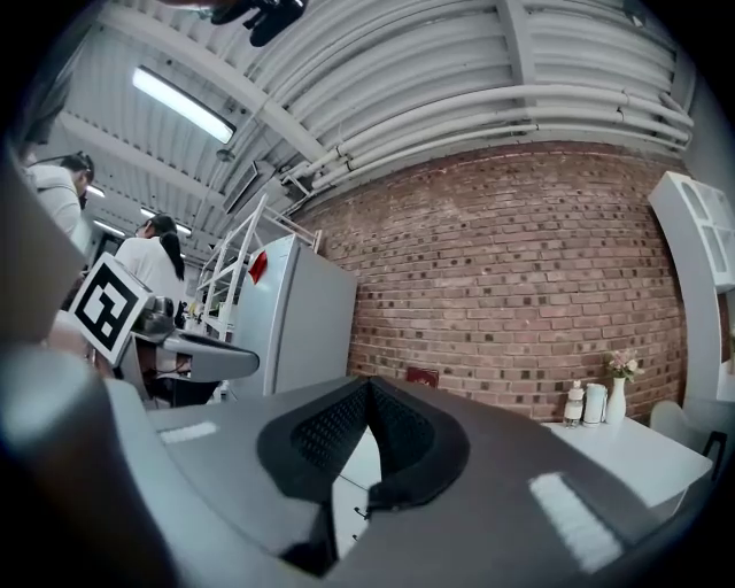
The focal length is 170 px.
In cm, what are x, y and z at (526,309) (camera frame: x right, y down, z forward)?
(74.6, 9.2, 66.0)

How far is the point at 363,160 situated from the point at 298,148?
71.7 centimetres

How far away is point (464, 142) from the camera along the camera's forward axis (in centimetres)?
101.0

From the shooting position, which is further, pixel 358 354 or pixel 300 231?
pixel 300 231

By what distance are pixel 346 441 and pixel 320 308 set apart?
84.2 centimetres

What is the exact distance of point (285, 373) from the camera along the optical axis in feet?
2.186

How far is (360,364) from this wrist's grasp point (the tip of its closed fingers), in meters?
1.048

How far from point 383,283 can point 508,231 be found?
2.669 ft

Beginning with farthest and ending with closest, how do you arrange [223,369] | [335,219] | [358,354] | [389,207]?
[335,219] > [389,207] > [358,354] > [223,369]

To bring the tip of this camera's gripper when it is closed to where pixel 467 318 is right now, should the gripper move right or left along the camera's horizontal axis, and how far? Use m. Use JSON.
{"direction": "right", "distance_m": 0.504}

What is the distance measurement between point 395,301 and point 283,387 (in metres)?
0.756

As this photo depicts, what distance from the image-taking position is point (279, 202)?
6.353 ft

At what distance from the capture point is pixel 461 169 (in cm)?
103.2

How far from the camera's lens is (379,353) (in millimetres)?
1014

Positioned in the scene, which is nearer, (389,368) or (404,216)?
(389,368)

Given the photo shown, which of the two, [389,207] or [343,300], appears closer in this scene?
[343,300]

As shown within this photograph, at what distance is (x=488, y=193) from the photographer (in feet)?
2.910

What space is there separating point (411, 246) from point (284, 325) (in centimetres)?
87.2

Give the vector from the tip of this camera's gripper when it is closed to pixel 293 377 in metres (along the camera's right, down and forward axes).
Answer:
(-0.340, 0.342, 0.596)

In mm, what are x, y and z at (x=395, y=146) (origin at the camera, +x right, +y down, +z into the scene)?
(195, -1098, 1093)

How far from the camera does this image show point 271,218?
1201mm

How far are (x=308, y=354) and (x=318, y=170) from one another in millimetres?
1576

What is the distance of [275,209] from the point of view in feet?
6.758

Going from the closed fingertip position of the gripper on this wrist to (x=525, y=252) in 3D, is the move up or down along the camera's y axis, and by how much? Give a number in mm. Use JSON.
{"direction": "up", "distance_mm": 252}

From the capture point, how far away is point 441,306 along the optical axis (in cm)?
89.7

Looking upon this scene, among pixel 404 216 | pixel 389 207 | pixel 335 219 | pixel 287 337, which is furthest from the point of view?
pixel 335 219

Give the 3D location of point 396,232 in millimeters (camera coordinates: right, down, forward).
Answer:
(190, -410, 1188)
